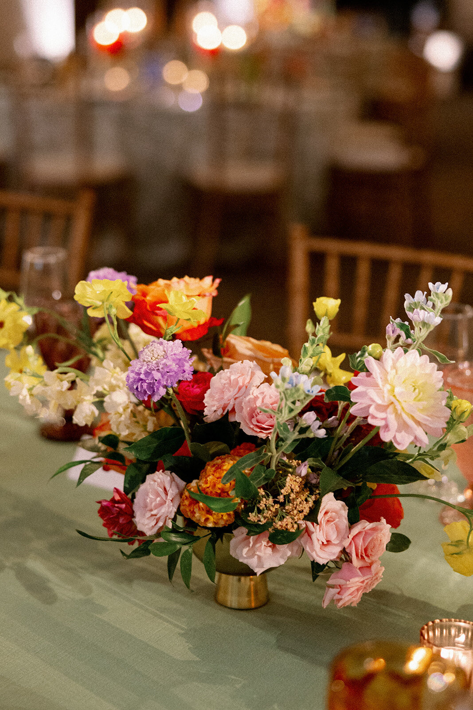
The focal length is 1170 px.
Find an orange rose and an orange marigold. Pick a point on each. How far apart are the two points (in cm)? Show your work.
Orange rose: pixel (161, 317), depth: about 98.9 cm
Orange marigold: pixel (210, 489), depth: about 92.1 cm
Difference across the image: about 14.5 cm
Depth difference = 98.9 - 92.1 = 6.8 cm
Total distance = sqrt(difference across the image^2 + depth difference^2) = sqrt(14.5^2 + 6.8^2) = 16.0 cm
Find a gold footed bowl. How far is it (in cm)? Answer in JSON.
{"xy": [234, 577], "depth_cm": 103.2}
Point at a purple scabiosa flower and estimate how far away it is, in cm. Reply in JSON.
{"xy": [159, 369], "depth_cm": 92.4}
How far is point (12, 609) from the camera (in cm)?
104.3
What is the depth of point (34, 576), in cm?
109.3
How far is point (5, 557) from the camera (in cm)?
112.4
